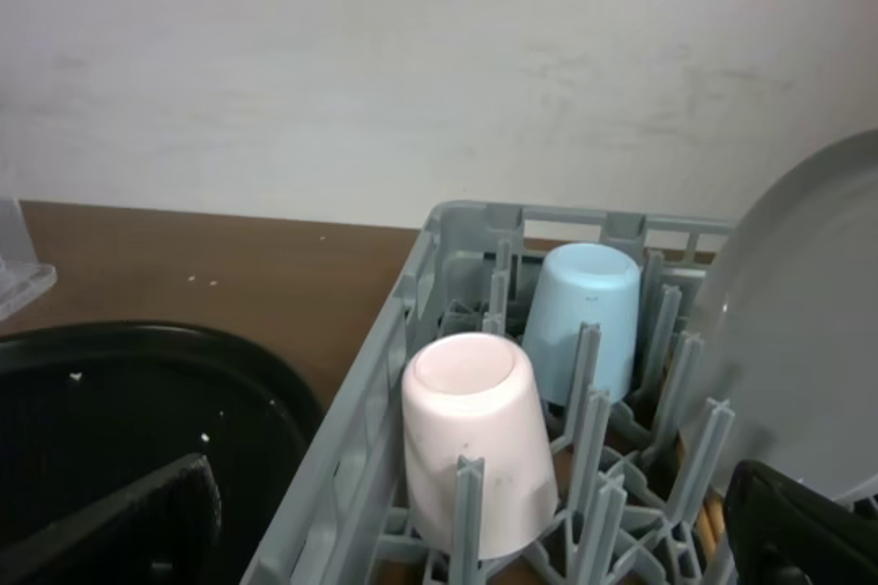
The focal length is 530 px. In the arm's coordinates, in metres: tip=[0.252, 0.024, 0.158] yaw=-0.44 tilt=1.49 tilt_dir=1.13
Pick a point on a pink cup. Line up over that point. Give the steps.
Pink cup: pixel (469, 439)
Going straight down, the gripper lands: below the picture
Offset right in the picture ≈ 0.003 m
Offset up in the picture ≈ 0.091 m
Picture right, in the arm's axes = (cos(yaw), sin(yaw)) = (cos(-0.44), sin(-0.44)) = (0.905, -0.426)
Picture up, in the arm's axes = (-sin(yaw), cos(yaw)) = (0.426, 0.905)
Move = offset right · picture right + offset up · picture up = 0.003 · (0.905, -0.426) + 0.091 · (0.426, 0.905) = (0.041, 0.081) m
New position = tip + move = (0.252, 0.024) + (0.041, 0.081) = (0.293, 0.105) m
Length of the move = √(0.041² + 0.081²) = 0.091 m
Lined up already (within 0.02 m)? 0.091 ≥ 0.02, so no
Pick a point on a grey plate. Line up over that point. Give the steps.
Grey plate: pixel (857, 325)
Going straight down, the gripper lands: below the picture
Offset right in the picture ≈ 0.181 m
Offset up in the picture ≈ 0.136 m
Picture right, in the arm's axes = (cos(yaw), sin(yaw)) = (cos(-0.44), sin(-0.44)) = (0.905, -0.426)
Picture up, in the arm's axes = (-sin(yaw), cos(yaw)) = (0.426, 0.905)
Move = offset right · picture right + offset up · picture up = 0.181 · (0.905, -0.426) + 0.136 · (0.426, 0.905) = (0.222, 0.046) m
New position = tip + move = (0.252, 0.024) + (0.222, 0.046) = (0.474, 0.070) m
Length of the move = √(0.222² + 0.046²) = 0.227 m
Lined up already (within 0.02 m)? 0.227 ≥ 0.02, so no
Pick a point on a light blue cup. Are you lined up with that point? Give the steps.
Light blue cup: pixel (586, 317)
Going straight down, the gripper lands: below the picture
Offset right in the picture ≈ 0.074 m
Offset up in the picture ≈ 0.198 m
Picture right, in the arm's axes = (cos(yaw), sin(yaw)) = (cos(-0.44), sin(-0.44)) = (0.905, -0.426)
Picture up, in the arm's axes = (-sin(yaw), cos(yaw)) = (0.426, 0.905)
Move = offset right · picture right + offset up · picture up = 0.074 · (0.905, -0.426) + 0.198 · (0.426, 0.905) = (0.151, 0.148) m
New position = tip + move = (0.252, 0.024) + (0.151, 0.148) = (0.403, 0.172) m
Length of the move = √(0.151² + 0.148²) = 0.211 m
Lined up (within 0.02 m)? 0.211 ≥ 0.02, so no
